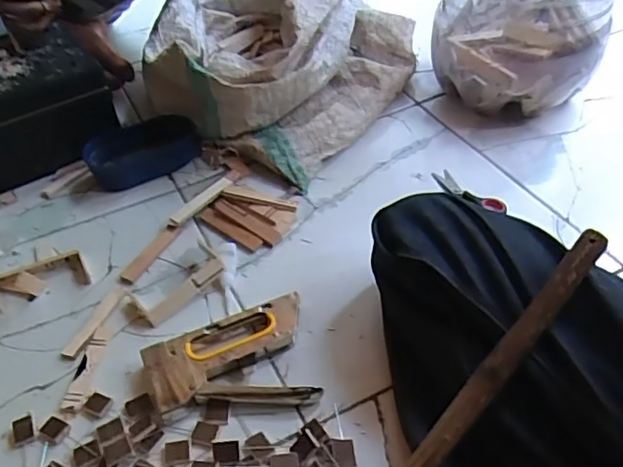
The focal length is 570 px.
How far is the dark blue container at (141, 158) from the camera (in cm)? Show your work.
Endpoints: (89, 169), (197, 131)
Physical size ≈ 16.3 cm
Size in the image = √((197 - 89)² + (169 - 131)²) = 114 px
Depth = focal length × physical size / size in the image = 570 × 16.3 / 114 = 81.5 cm
